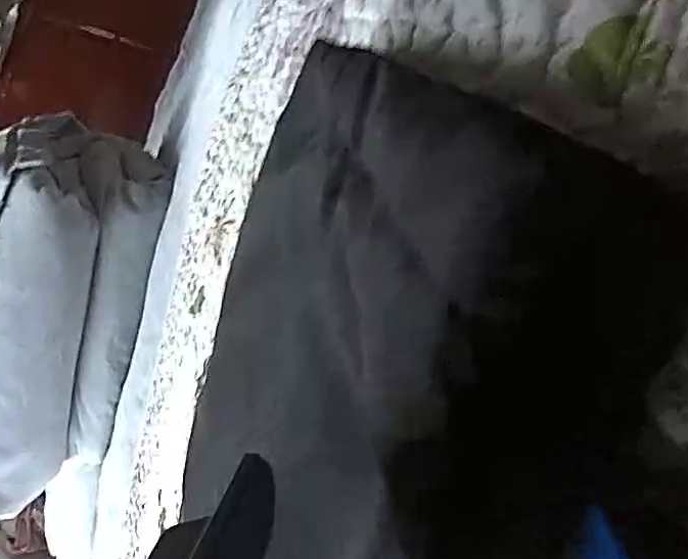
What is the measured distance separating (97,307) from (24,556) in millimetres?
1701

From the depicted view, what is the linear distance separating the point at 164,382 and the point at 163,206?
0.395 m

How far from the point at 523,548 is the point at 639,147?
83mm

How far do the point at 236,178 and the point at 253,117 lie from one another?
5.6 centimetres

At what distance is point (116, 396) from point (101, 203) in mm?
364

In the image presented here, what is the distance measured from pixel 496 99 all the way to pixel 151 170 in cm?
105.8

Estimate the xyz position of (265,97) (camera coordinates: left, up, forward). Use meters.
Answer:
(0.065, 0.145, 0.487)

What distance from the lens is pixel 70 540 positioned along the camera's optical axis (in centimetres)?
129.8

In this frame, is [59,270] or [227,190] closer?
[227,190]

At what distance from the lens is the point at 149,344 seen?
38.72 inches

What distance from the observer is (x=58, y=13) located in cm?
170.3

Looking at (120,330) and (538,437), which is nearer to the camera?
(538,437)

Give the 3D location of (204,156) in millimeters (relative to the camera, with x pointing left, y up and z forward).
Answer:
(170, 148, 742)

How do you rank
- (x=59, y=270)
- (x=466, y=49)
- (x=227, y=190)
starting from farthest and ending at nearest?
(x=59, y=270), (x=227, y=190), (x=466, y=49)

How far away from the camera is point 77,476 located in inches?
51.99

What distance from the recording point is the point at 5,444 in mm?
1081

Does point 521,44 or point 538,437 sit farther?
point 521,44

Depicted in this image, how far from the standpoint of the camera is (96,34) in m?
1.738

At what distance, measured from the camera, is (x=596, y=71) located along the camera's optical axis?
119 millimetres

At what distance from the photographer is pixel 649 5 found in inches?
4.22

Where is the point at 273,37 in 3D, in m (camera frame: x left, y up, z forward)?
(0.063, 0.205, 0.505)

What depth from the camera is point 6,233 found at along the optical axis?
1.023 m

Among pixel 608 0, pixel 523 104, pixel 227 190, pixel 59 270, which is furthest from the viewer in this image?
pixel 59 270
